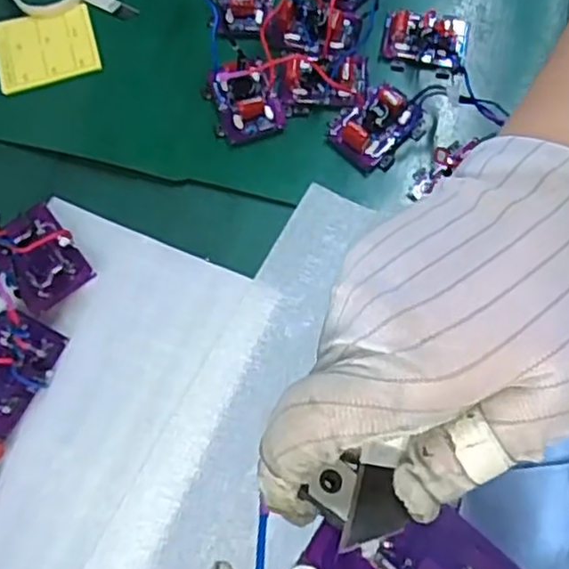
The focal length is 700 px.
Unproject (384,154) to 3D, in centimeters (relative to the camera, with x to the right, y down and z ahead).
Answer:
(10.9, -14.2, 74.2)

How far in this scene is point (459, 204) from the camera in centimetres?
21.6

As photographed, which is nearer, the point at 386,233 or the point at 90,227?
the point at 386,233

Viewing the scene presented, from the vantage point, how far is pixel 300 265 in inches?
27.51

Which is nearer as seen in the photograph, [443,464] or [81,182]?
[443,464]

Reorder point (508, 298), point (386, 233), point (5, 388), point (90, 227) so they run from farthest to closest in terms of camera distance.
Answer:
point (90, 227)
point (5, 388)
point (386, 233)
point (508, 298)

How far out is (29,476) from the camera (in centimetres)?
66.7

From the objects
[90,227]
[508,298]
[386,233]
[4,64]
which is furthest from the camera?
[4,64]

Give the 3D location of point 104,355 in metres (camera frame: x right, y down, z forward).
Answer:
(-0.164, 0.063, 0.696)

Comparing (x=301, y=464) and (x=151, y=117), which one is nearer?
(x=301, y=464)

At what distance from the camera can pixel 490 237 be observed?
0.202 meters

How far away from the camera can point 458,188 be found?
0.724 feet

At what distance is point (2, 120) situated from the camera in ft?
2.589

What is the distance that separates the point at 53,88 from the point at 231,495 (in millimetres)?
476

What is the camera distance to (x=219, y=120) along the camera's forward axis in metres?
0.768

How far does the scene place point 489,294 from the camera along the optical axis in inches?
7.54

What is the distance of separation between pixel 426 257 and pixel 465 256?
0.040 feet

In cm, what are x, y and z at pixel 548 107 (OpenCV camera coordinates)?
(12.0, -8.1, 30.0)

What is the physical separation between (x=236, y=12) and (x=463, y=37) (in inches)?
10.46

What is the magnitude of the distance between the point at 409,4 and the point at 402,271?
0.703 m

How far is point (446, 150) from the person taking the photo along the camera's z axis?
0.728 metres

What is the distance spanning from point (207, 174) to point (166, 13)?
0.715 feet

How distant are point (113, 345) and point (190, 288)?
87 millimetres
